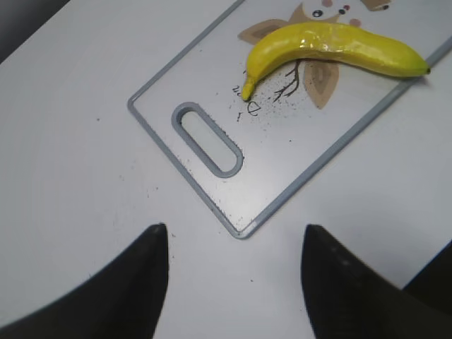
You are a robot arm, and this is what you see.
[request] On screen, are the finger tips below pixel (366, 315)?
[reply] No.
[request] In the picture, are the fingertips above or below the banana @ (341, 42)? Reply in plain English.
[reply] In the picture, the fingertips are below the banana @ (341, 42).
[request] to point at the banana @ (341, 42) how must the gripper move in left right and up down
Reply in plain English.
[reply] In the wrist camera view, aligning the jaws with the banana @ (341, 42) takes a move of 112mm right and 59mm up.
